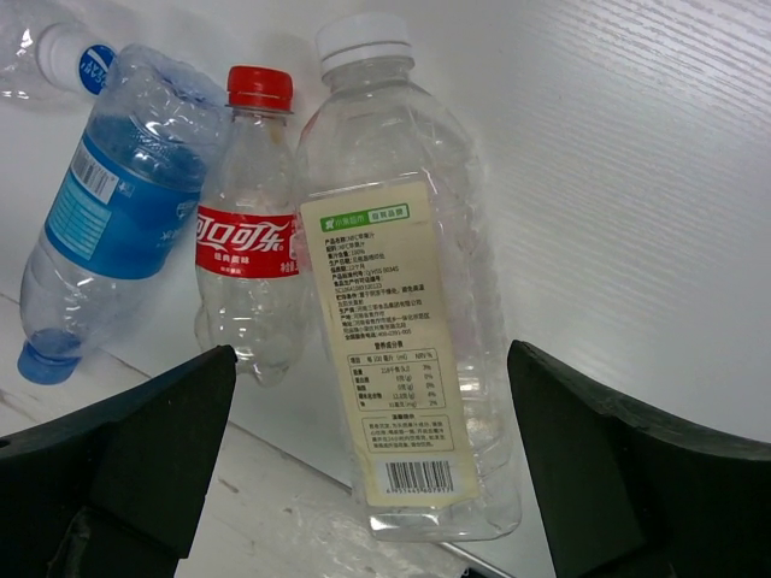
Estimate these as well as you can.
Tell me: right or left, which direction moves the gripper away from the blue-labelled bottle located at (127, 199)?
A: right
B: left
=> A
From the gripper, is the blue label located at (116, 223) toward the right or left edge of the image?
A: right
B: left
=> B
